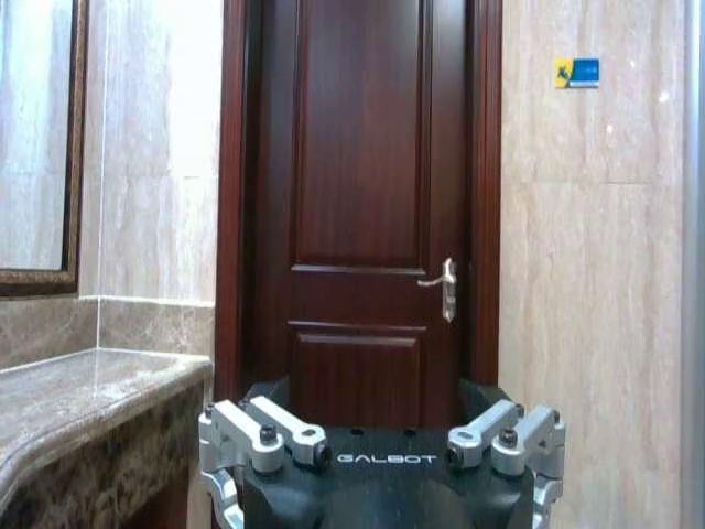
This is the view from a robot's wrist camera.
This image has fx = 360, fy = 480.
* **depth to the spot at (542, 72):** 1.059 m
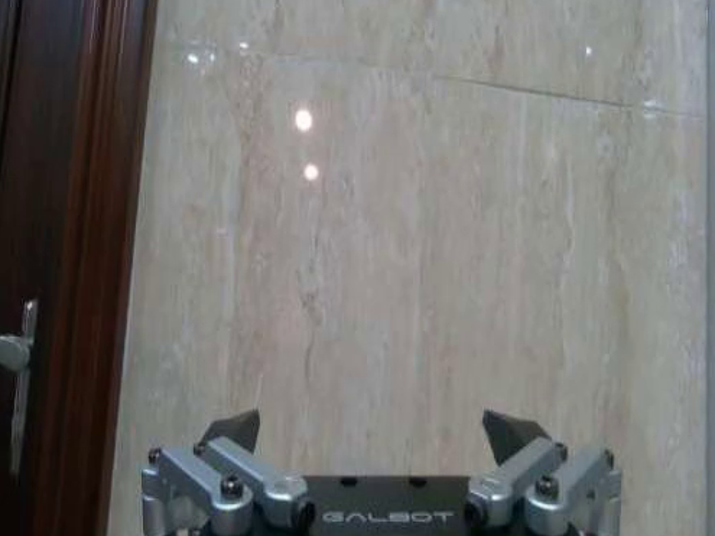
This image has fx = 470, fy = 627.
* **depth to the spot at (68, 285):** 0.375 m
